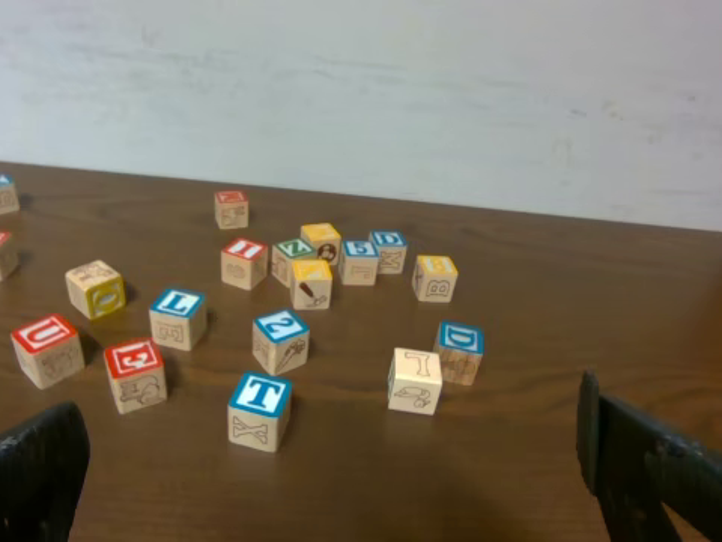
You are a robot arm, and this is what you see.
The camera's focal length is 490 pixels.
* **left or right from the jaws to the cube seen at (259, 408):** left
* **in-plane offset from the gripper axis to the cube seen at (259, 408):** left: 4.0 cm; down: 11.4 cm
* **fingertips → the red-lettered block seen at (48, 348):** 26.7 cm
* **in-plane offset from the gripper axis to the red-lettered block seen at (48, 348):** left: 17.3 cm; down: 9.7 cm
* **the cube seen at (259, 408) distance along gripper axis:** 14.4 cm
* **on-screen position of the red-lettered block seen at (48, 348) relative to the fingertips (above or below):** above
